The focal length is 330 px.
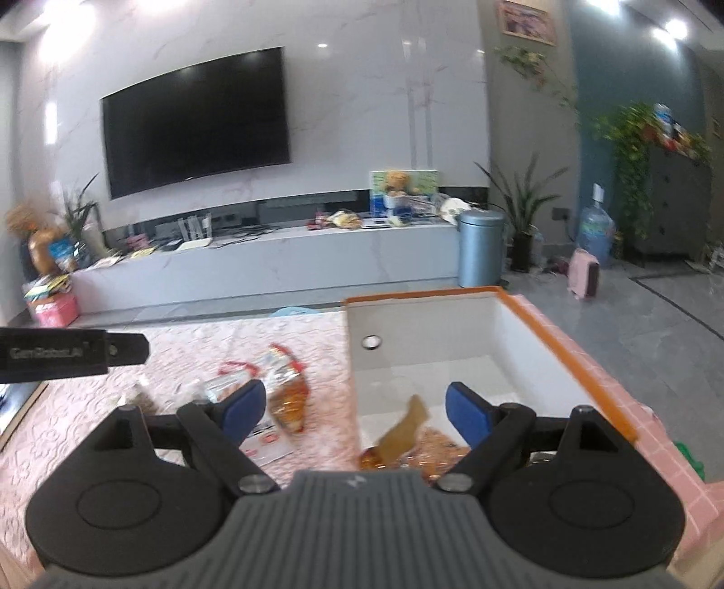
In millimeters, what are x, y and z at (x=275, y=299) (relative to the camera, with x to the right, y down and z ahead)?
(-425, -44, 1758)

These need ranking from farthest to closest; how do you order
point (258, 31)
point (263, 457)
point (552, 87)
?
1. point (552, 87)
2. point (258, 31)
3. point (263, 457)

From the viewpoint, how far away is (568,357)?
11.24 inches

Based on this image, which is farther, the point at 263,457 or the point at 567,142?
the point at 567,142

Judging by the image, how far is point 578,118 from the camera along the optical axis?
1.70m

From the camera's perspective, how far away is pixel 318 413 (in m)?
0.40

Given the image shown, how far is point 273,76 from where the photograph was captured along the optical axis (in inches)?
57.71

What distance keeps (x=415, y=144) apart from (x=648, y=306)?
163.5 cm

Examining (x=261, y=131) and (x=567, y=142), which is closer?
(x=261, y=131)

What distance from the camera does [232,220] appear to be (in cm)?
189.3

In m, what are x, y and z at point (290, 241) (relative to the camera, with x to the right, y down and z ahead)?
(-0.336, -0.340, 1.707)

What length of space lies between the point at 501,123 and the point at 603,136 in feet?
2.73

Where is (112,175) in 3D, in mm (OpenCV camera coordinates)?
(-1495, -809, 1573)

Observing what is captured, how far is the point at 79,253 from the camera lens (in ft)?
5.46

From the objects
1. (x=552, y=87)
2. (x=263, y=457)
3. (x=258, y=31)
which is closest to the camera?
(x=263, y=457)

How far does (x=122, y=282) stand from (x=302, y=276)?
44.55 inches

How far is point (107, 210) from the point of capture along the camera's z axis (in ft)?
5.71

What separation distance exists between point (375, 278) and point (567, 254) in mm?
1445

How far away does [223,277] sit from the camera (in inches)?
68.97

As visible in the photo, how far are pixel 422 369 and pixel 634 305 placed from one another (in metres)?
1.71

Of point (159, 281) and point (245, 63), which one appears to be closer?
point (245, 63)

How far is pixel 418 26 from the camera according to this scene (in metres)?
1.46

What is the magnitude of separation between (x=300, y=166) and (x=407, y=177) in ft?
2.00
